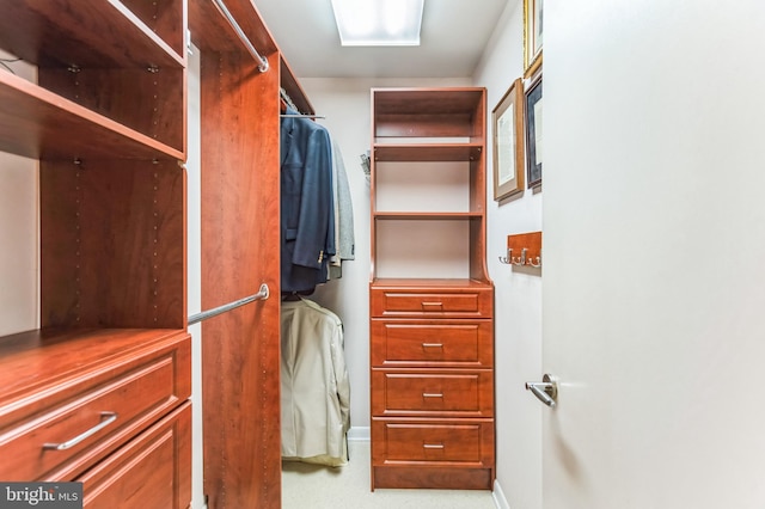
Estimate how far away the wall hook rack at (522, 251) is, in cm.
127.4
